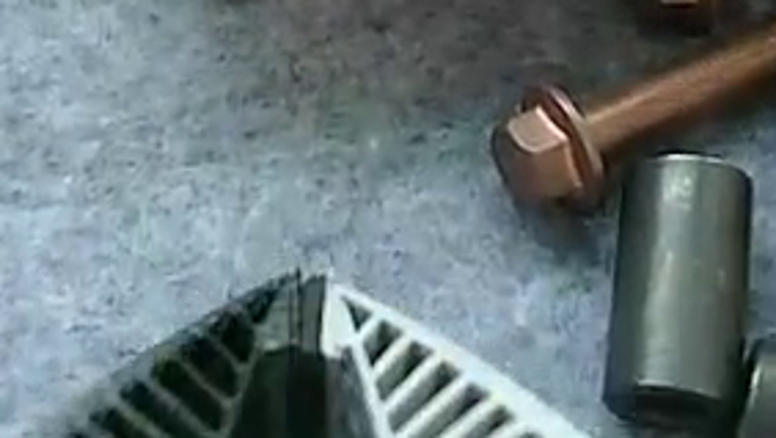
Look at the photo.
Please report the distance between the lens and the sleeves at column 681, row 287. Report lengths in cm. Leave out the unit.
15.5
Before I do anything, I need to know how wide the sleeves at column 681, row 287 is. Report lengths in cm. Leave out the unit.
1.6
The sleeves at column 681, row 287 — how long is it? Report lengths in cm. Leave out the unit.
3.5
